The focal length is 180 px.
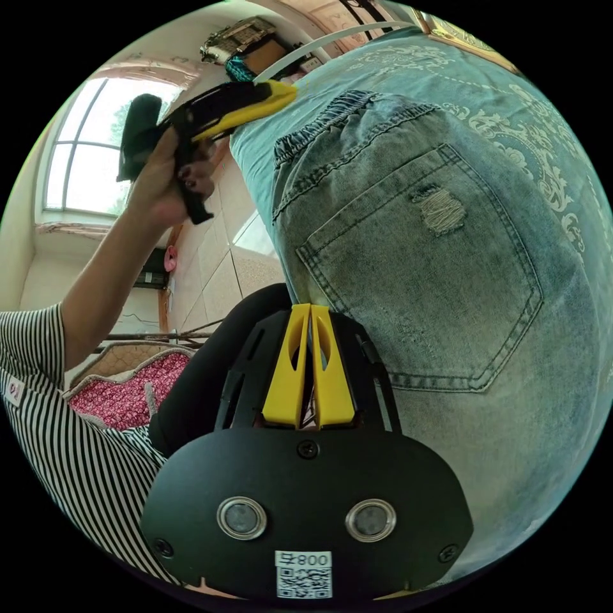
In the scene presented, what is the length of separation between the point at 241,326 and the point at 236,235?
1.505 m

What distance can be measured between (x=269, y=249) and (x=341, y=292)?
1.113m

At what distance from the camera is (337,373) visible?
0.075 metres

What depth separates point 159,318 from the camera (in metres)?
3.139

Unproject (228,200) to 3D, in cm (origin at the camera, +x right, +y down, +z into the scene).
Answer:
(-82.7, -118.1, 160.8)

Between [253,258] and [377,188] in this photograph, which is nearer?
[377,188]

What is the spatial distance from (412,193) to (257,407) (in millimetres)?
184

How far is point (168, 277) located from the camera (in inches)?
125.87

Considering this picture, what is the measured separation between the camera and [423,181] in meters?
0.111

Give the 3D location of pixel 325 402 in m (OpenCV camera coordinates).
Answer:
(0.008, 0.036, 0.064)

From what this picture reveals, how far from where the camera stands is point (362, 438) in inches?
1.82

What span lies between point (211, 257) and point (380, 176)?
78.93 inches

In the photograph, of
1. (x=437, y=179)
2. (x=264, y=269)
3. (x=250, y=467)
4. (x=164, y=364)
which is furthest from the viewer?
(x=264, y=269)

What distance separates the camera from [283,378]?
0.238 ft

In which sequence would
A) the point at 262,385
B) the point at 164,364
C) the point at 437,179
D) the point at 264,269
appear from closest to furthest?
the point at 262,385, the point at 437,179, the point at 164,364, the point at 264,269

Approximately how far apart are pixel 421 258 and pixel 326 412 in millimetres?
138

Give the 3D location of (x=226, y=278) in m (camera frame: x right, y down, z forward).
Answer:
(-0.718, -0.292, 1.511)

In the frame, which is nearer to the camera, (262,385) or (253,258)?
(262,385)

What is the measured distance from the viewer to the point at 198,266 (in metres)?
1.980

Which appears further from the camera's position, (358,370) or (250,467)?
(358,370)

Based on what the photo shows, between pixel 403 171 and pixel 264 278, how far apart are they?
3.767 ft

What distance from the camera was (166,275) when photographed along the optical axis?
316.8 cm

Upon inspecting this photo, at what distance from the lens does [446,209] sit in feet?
0.355
